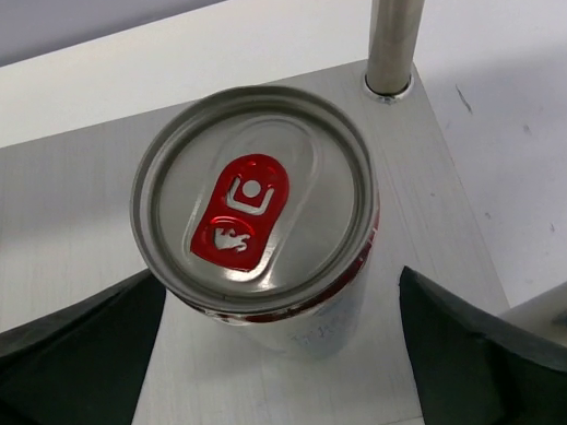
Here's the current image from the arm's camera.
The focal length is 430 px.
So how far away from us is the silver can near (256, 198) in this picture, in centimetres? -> 8.6 cm
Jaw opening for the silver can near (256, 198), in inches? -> 2.0 in
